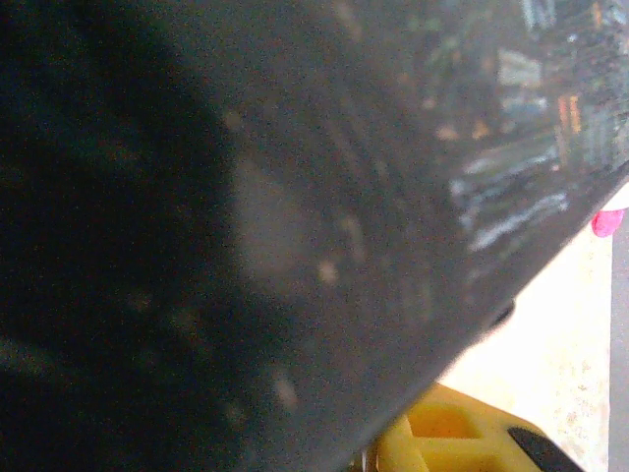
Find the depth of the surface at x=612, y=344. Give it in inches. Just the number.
19.6
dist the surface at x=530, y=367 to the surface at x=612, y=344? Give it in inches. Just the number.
13.2
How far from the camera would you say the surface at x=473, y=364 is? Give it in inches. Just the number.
8.3
